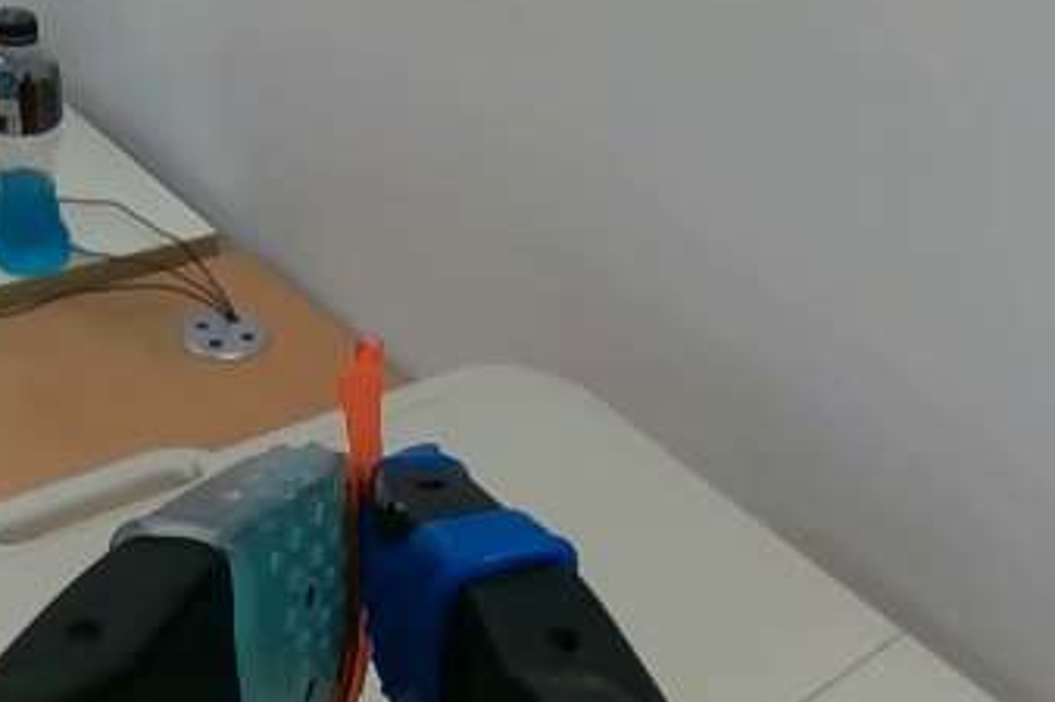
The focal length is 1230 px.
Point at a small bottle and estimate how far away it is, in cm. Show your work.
Position in the image: (17, 79)
Edge pixels: (13, 9), (28, 274)
Size in pixels = sqrt((28 - 13)**2 + (274 - 9)**2) = 265 px
Actual size ~ 22.6 cm
Depth = focal length * actual size / size in pixels = 1230 * 22.6 / 265 = 104.9 cm
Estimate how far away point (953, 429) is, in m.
0.69
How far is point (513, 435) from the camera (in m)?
0.67
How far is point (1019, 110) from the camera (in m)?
0.60
